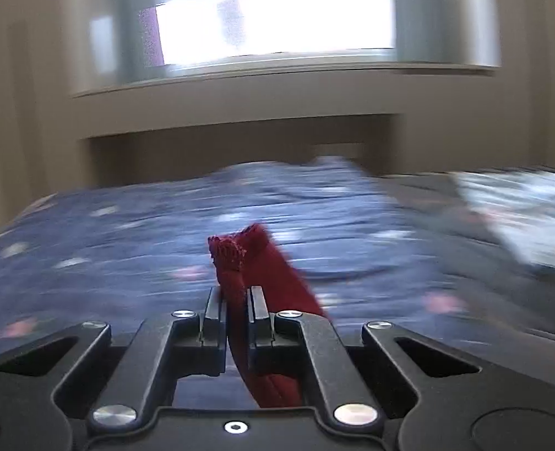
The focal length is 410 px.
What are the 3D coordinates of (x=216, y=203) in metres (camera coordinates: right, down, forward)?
(-0.143, -0.052, 0.968)

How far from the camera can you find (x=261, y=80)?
156.5 centimetres

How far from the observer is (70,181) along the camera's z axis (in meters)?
1.687

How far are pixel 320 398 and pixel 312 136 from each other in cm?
176.5

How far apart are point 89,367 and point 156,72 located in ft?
6.856

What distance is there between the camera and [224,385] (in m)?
0.397

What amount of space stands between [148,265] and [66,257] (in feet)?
0.616

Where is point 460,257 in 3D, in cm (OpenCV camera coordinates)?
(33.3, 6.2, 69.7)

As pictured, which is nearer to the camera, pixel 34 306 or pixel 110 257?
pixel 34 306

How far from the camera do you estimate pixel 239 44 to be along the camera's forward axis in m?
2.053

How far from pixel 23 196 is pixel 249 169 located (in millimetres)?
1276

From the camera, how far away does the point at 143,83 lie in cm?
155.6

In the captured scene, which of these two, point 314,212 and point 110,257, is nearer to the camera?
point 110,257

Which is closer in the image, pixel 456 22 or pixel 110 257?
pixel 110 257

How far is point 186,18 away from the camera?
2014 mm

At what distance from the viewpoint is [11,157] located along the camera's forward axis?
5.362 ft

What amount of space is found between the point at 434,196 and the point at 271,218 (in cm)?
45.6

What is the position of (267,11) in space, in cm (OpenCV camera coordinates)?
(-3.5, -113.4, 198.8)

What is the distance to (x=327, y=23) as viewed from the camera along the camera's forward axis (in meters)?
1.978

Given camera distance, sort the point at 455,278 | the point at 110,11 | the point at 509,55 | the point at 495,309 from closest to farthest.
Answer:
the point at 495,309 < the point at 455,278 < the point at 509,55 < the point at 110,11

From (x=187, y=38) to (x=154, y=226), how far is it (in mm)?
1573

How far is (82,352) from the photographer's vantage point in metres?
0.073

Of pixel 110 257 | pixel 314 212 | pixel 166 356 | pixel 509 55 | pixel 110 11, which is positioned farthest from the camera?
pixel 110 11
